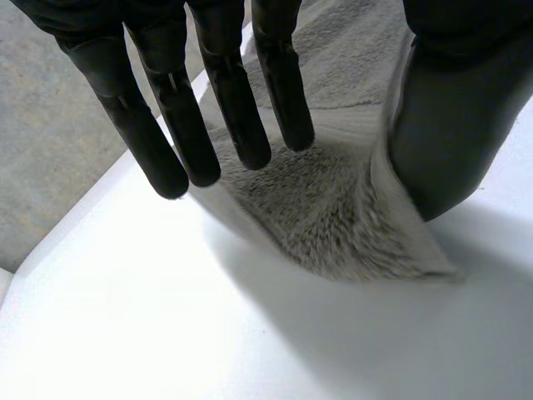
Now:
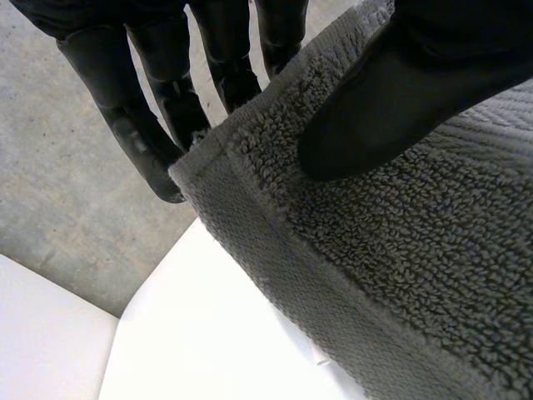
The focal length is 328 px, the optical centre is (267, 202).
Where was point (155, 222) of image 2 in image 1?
[49, 194]
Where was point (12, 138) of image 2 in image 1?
out of view
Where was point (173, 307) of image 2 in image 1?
[57, 257]
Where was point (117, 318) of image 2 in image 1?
[12, 273]
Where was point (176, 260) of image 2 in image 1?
[66, 224]
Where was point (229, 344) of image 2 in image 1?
[84, 271]
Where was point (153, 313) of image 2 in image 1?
[43, 264]
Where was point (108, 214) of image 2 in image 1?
[3, 185]
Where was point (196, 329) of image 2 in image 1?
[68, 267]
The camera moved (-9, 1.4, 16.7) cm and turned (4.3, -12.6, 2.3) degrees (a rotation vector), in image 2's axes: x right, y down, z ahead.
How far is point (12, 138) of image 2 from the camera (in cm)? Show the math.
Match in image 1: out of view, so can't triangulate
Estimated depth ≈ 44.2 cm
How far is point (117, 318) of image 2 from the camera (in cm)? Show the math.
Match in image 1: (12, 273)
Lens distortion: small
Corrected for the turn = (12, 273) rotated by (-4.3, 12.6, -2.3) degrees = (112, 296)
Shift in y = 296 - 318 = -22 px
Pixels from centre = 296 - 202 = 94 px
Depth = (focal length * move down - pixels from centre * move ahead) / shift = (328 * 1.4 - 94 * 16.7) / (-22) = (459.2 - 1569.8) / (-22) = -1110.6 / (-22) = 50.5 cm
